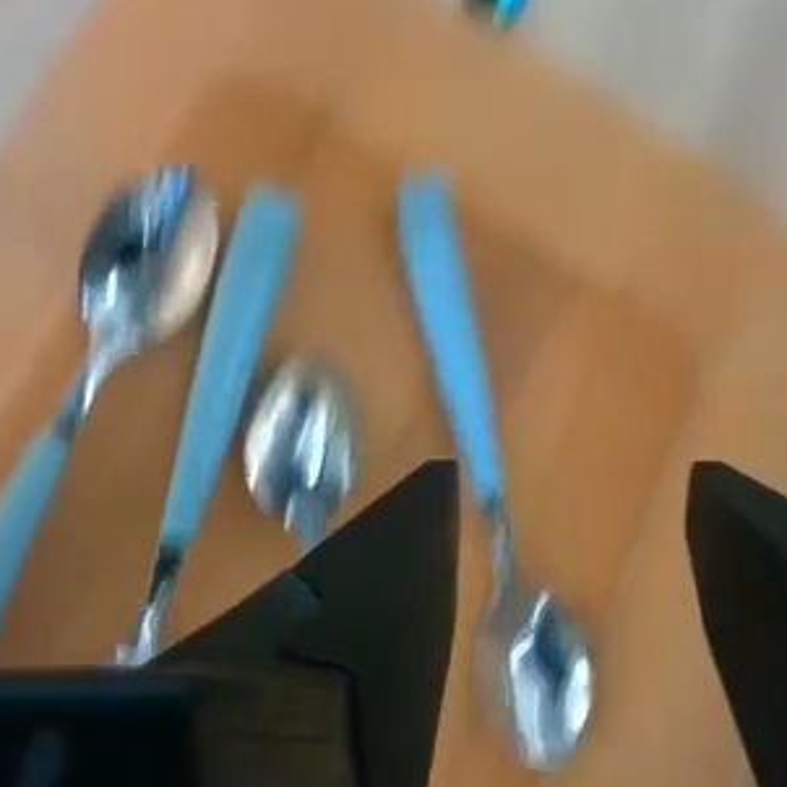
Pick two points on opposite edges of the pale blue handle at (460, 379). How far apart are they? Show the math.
Physical span ~ 9.3 cm
Edges: (415, 175), (489, 506)
Span in the image = sqrt((489 - 415)**2 + (506 - 175)**2) = 339 px
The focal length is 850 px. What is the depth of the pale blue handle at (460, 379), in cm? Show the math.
Distance = focal length * physical span / span in the image = 850 * 9.3 / 339 = 23.3 cm
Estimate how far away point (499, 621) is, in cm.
22.7
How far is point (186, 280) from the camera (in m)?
0.209
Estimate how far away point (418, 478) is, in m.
0.099
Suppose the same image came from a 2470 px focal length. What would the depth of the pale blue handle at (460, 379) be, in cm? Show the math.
Distance = focal length * physical span / span in the image = 2470 * 9.3 / 339 = 67.8 cm
